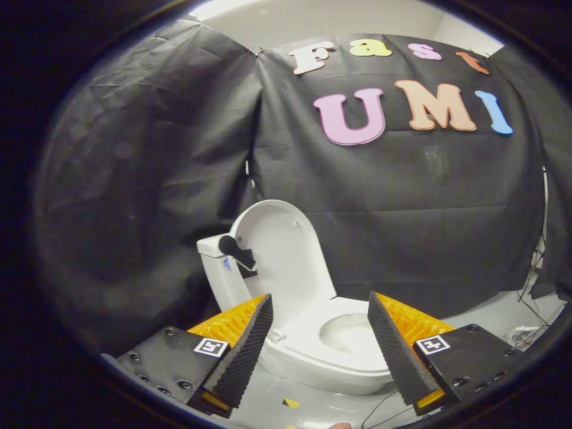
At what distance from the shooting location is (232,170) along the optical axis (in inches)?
29.12

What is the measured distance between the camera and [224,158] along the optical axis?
0.71m

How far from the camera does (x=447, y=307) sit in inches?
20.66

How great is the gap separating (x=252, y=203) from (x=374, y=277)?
0.62 metres

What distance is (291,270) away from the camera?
21.08 inches

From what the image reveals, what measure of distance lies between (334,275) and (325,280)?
0.634 feet

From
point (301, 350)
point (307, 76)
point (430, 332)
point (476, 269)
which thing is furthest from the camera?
point (307, 76)

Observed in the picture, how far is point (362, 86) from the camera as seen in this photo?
63.9cm

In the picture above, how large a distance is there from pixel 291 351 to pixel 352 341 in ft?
0.67

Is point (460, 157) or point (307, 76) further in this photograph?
point (307, 76)

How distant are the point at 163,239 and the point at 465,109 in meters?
1.20

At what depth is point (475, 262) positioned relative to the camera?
1.535 feet

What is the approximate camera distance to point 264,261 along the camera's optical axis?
0.48m

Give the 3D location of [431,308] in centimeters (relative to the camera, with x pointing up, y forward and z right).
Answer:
(-46.4, 55.9, 58.9)

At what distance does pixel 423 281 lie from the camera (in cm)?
57.8

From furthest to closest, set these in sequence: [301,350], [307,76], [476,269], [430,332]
1. [307,76]
2. [476,269]
3. [301,350]
4. [430,332]

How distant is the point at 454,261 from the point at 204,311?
90.8 cm

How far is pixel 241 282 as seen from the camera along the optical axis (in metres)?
0.39

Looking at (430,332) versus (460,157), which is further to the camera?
(460,157)

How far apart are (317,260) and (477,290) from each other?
29.07 inches

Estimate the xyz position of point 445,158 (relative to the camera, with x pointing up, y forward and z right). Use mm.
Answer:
(255, 515, 574)

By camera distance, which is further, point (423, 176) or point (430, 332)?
point (423, 176)

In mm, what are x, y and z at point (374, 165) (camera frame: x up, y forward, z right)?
(212, 651, 320)
